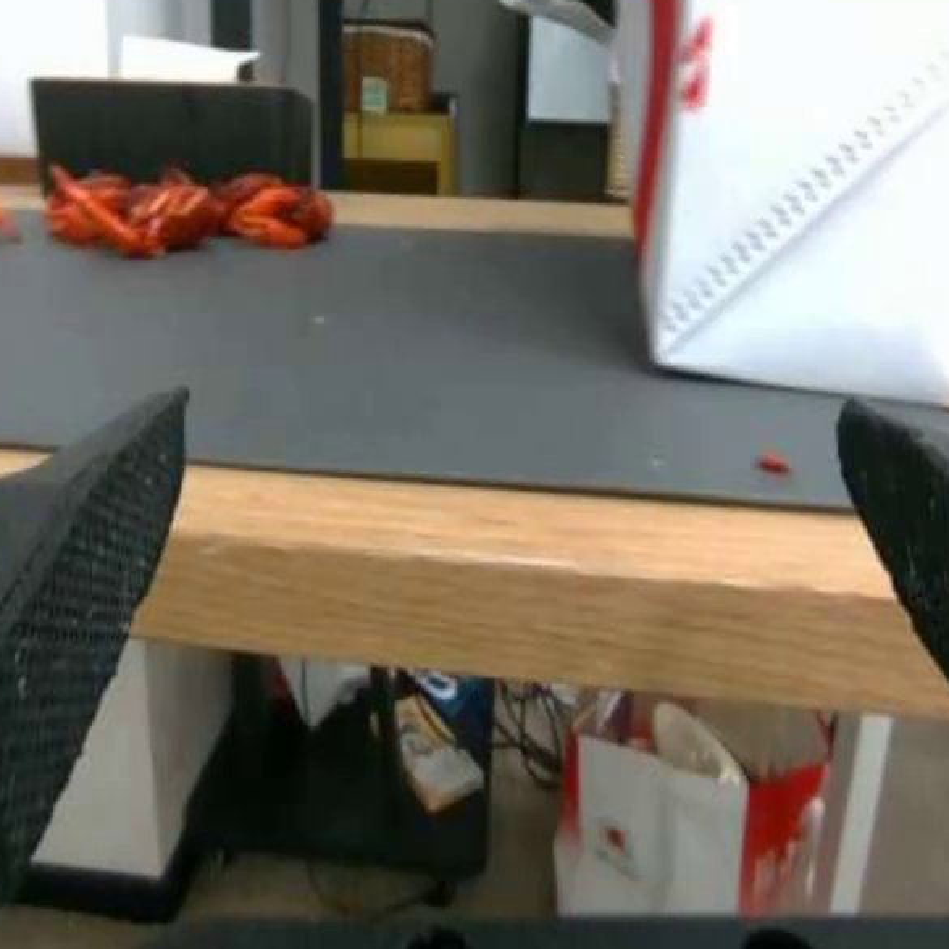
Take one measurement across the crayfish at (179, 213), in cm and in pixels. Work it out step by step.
Actual span ~ 17.9 cm
Edge pixels: (45, 210), (331, 217)
Apparent span = sqrt((331 - 45)**2 + (217 - 210)**2) = 286 px
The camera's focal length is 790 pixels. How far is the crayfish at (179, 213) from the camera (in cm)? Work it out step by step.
Distance = focal length * actual span / apparent span = 790 * 17.9 / 286 = 49.4 cm
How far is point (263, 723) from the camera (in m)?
1.15
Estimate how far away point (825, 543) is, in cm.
17.9
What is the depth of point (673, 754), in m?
1.08
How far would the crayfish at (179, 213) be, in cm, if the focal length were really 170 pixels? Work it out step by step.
Distance = focal length * actual span / apparent span = 170 * 17.9 / 286 = 10.6 cm
